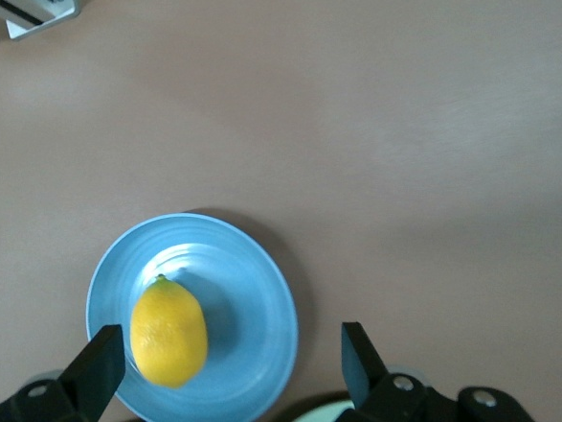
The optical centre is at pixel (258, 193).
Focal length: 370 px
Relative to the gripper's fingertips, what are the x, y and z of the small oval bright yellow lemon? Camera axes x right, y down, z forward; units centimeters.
-6.1, 4.2, 12.9
